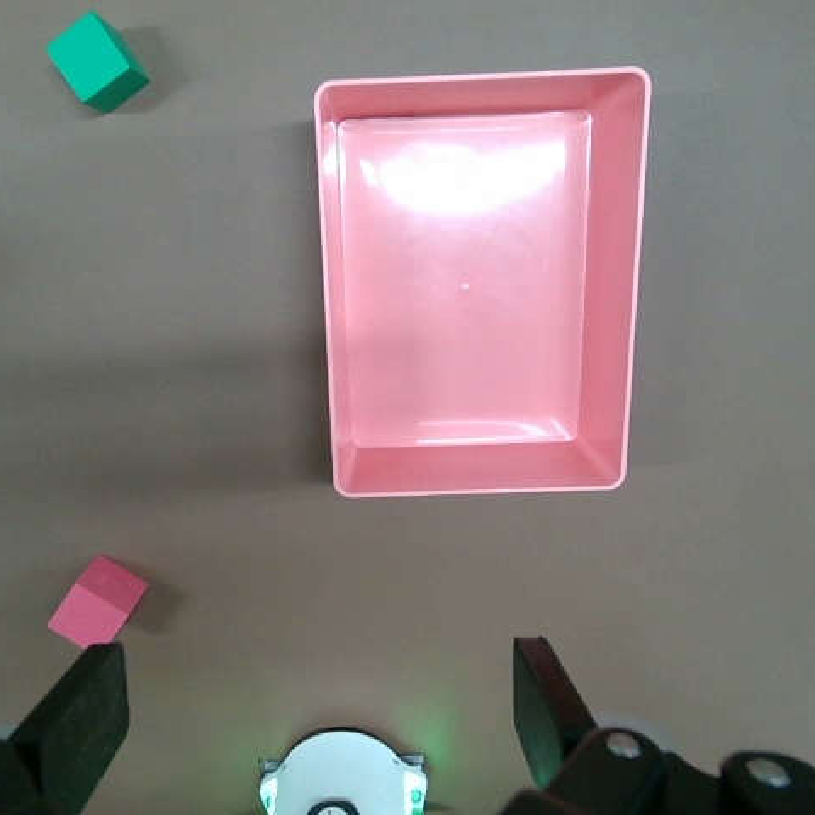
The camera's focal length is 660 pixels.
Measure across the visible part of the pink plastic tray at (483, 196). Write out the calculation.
Real span ≈ 32.5 cm
Edges: (481, 76), (499, 491)
Apparent span = √((499 − 481)² + (491 − 76)²) = 415 px
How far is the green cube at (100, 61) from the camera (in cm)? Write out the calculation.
Real span ≈ 5.5 cm
Edges: (68, 84), (125, 44)
Apparent span = √((125 − 68)² + (84 − 44)²) = 70 px
Depth = focal length × real span / apparent span = 660 × 5.5 / 70 = 51.9 cm
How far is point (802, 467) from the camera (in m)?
0.641
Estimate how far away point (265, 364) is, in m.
0.624
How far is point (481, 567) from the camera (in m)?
0.678
